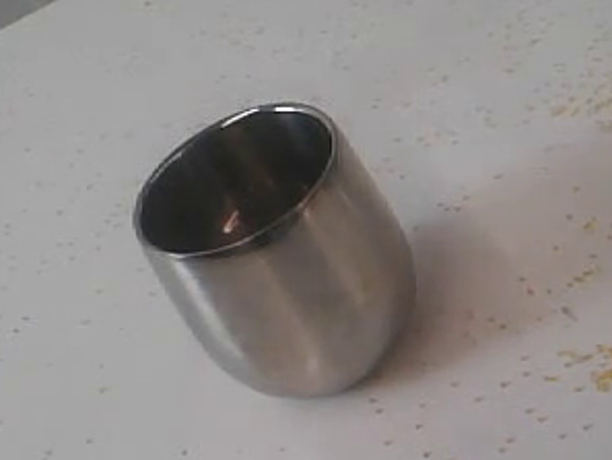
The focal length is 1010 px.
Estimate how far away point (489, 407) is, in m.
0.302
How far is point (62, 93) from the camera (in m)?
0.577
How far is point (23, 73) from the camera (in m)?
0.618
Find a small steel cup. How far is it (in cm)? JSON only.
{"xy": [270, 236], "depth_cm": 27.7}
